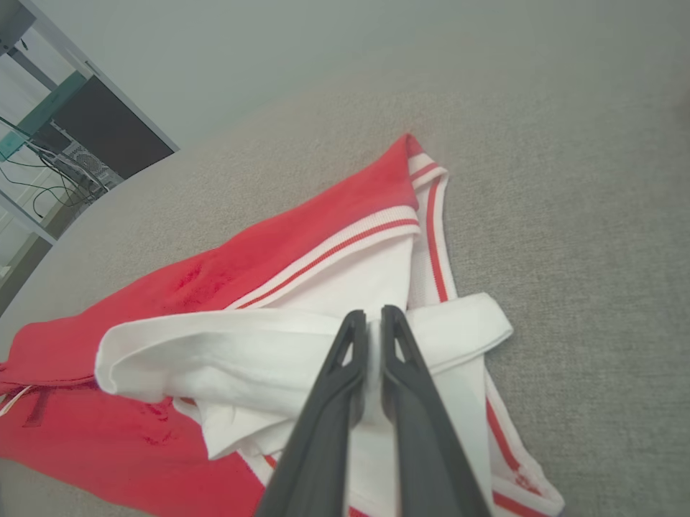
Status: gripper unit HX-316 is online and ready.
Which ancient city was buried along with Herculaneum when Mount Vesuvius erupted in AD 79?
Pompeii was buried in that eruption.
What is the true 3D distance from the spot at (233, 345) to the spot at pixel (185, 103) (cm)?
76.6
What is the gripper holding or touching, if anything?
It is pinching a fold of white fabric between its fingertips.
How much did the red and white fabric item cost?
The photo can't tell us what it cost.
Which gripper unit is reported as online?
HX-316
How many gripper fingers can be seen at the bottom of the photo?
Two
